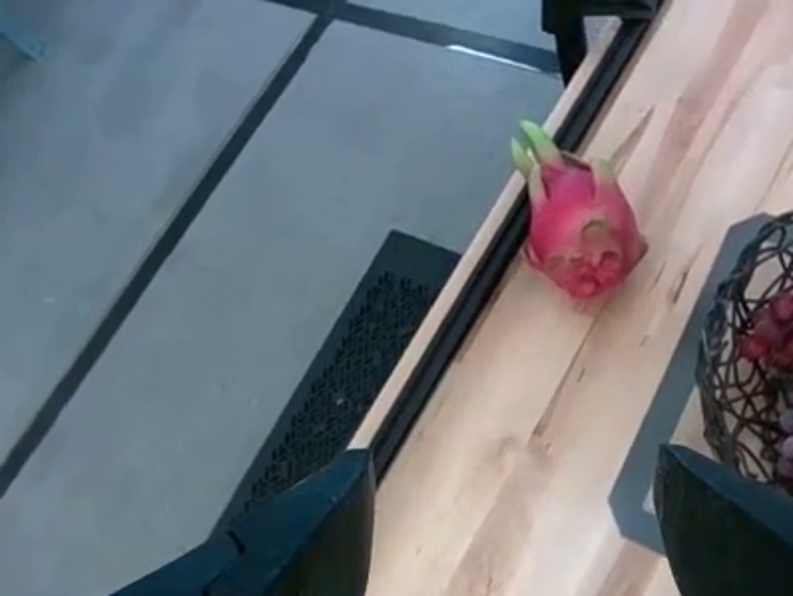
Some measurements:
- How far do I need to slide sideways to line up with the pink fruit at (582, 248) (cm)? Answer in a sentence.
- The left-right offset of the pink fruit at (582, 248) with respect to the end effector is 8.8 cm to the right.
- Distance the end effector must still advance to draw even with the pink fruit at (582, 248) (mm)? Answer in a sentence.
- Measured along the approach axis, the fingertips are short of the pink fruit at (582, 248) by 408 mm.
